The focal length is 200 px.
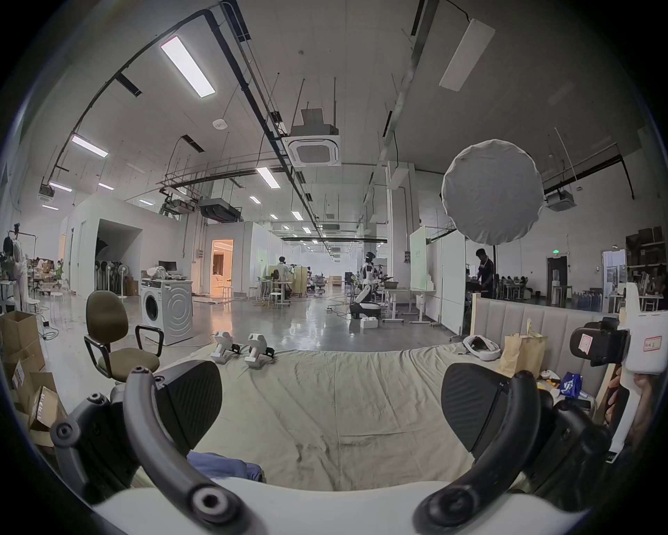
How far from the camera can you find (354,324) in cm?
407.5

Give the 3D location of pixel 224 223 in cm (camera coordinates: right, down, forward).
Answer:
(-453.3, -188.5, 729.5)

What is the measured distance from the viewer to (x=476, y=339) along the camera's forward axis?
41.77 inches

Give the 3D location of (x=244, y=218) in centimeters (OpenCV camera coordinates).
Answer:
(-390.8, -219.1, 789.7)

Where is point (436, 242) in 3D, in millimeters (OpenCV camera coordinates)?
(2239, -575, 3951)

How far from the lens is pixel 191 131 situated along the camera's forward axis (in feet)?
13.30

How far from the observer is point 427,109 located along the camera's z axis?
359.8 cm

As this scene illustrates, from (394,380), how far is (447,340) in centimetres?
247.9

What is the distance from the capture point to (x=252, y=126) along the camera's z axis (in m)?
4.49

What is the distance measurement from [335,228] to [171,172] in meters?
7.17

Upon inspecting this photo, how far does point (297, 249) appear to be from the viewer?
8.03m

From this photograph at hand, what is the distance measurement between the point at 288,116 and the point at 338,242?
5098 millimetres

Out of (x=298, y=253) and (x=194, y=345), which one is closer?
(x=194, y=345)

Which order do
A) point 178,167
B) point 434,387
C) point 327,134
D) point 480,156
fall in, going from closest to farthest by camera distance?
point 434,387 < point 480,156 < point 327,134 < point 178,167

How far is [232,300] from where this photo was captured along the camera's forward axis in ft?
20.99

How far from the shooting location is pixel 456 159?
1060 millimetres

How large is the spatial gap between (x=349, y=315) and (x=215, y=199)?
5.98 m

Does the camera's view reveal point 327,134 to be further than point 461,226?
Yes

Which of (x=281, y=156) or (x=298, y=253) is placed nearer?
(x=281, y=156)

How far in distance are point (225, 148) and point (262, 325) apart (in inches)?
234.98

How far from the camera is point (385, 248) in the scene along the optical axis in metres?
7.82

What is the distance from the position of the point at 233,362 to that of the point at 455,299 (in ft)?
10.90

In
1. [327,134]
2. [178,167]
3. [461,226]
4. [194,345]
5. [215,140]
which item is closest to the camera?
[461,226]
